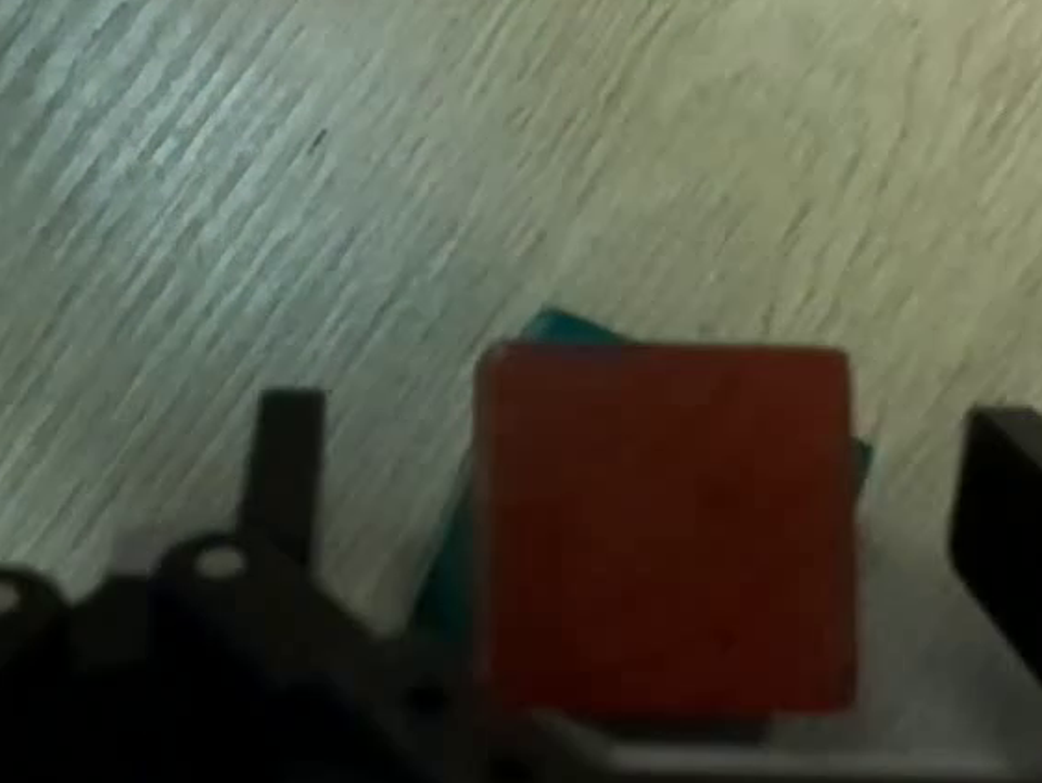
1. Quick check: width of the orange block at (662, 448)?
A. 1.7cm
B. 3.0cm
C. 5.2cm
C. 5.2cm
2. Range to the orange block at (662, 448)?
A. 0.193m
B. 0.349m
A. 0.193m
